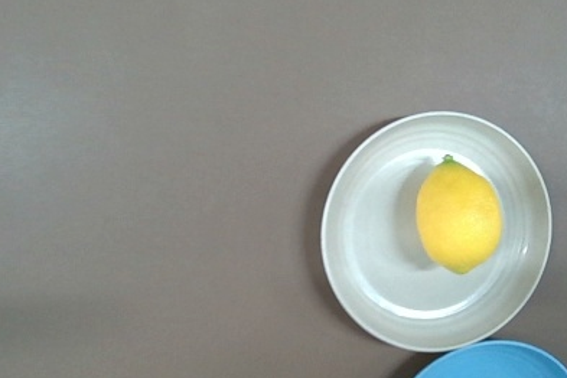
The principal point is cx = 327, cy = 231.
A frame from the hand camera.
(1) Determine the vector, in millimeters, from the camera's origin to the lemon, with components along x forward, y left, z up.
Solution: 420, -99, 13
